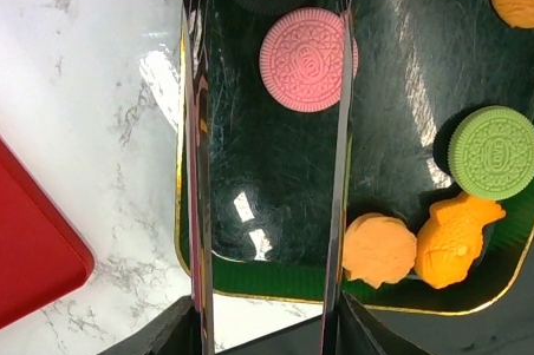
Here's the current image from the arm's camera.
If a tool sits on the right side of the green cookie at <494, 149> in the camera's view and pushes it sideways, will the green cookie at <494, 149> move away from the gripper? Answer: No
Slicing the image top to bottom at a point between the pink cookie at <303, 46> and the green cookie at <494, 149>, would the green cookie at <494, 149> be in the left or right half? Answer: Right
